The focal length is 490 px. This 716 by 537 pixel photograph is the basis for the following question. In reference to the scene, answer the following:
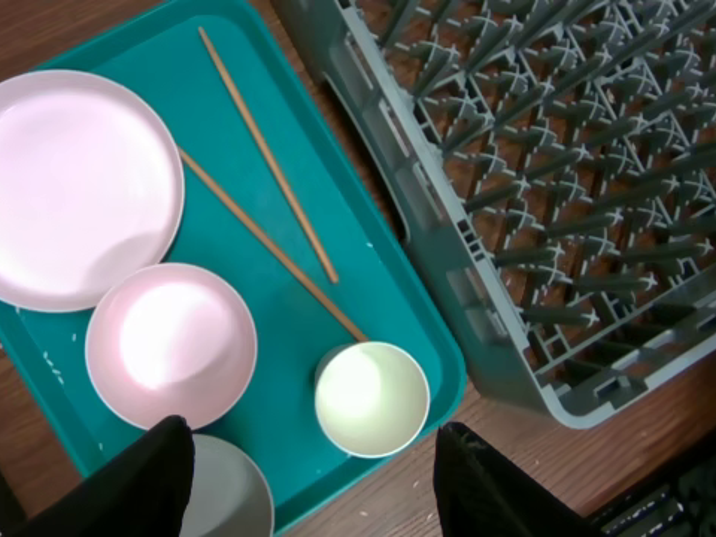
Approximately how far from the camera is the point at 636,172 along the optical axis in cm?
45.1

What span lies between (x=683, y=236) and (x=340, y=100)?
33.2 centimetres

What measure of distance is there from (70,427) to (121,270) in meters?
0.13

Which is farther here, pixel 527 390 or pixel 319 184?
pixel 319 184

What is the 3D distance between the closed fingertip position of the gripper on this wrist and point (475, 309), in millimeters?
285

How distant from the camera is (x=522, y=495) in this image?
2.60 inches

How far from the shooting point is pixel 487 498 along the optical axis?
7.1 centimetres

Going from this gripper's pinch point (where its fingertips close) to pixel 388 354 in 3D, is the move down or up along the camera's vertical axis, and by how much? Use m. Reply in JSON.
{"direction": "down", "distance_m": 0.025}

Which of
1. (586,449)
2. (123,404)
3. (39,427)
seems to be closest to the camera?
(123,404)

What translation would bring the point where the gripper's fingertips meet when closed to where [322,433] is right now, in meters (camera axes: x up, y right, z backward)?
(-0.102, -0.020, -0.304)

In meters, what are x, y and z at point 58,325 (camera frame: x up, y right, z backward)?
(-0.045, -0.235, -0.360)

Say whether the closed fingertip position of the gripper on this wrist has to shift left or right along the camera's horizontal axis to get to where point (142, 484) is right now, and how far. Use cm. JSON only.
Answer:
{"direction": "left", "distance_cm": 2.1}

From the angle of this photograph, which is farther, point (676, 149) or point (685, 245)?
point (676, 149)

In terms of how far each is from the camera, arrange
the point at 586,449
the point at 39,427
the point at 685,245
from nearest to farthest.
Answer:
1. the point at 39,427
2. the point at 685,245
3. the point at 586,449

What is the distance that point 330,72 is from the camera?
0.38 meters

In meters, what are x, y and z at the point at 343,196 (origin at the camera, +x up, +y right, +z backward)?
(0.061, -0.013, -0.413)

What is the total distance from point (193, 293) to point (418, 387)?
18.5 cm

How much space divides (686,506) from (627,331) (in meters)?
0.16

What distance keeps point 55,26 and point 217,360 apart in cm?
30.5

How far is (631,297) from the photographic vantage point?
439 mm

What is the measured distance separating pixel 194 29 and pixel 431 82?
20.3 centimetres

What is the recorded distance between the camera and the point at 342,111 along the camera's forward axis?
1.360 ft

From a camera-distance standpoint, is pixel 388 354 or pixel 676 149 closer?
pixel 388 354

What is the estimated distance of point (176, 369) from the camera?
374 millimetres

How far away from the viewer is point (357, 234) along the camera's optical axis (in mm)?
414

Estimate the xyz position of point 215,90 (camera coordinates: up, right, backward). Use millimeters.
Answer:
(149, -120, -397)

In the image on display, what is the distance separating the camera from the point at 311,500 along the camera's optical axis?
1.261ft
